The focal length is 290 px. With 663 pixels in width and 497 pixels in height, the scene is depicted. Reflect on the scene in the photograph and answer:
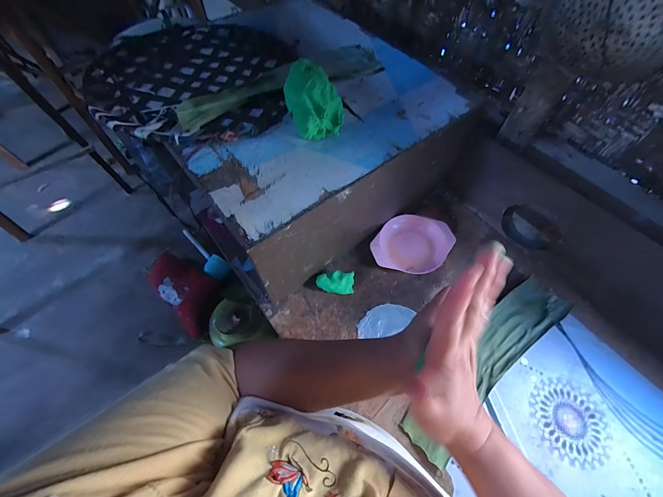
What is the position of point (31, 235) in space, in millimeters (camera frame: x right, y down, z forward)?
(-1603, -67, 1529)

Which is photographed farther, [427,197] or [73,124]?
[73,124]

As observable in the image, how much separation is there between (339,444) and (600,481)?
1.680ft

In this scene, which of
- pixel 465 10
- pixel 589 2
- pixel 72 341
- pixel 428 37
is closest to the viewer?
pixel 589 2

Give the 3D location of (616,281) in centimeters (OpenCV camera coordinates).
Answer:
(55.6, 6.5, 55.7)

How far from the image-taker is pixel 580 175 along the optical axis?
56.8 centimetres

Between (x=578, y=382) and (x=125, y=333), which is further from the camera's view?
(x=125, y=333)

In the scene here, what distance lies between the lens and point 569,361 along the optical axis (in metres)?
0.55

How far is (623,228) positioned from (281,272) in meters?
0.64

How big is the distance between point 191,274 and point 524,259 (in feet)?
4.00

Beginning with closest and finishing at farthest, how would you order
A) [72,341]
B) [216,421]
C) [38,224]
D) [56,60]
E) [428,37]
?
[216,421]
[428,37]
[72,341]
[38,224]
[56,60]

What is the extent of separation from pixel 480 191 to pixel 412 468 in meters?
0.60

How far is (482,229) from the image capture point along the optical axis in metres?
0.69

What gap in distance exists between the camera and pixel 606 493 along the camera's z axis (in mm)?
449

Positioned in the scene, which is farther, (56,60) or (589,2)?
(56,60)

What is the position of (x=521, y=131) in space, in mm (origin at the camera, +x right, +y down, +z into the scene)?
(379, -234, 571)

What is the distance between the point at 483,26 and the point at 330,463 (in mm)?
863

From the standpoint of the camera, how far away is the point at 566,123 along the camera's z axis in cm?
62.2

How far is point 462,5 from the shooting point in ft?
2.14

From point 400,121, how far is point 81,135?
176.1cm

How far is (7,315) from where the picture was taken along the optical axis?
1.26 meters

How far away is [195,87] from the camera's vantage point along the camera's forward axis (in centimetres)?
53.1

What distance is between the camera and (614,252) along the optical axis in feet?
1.81
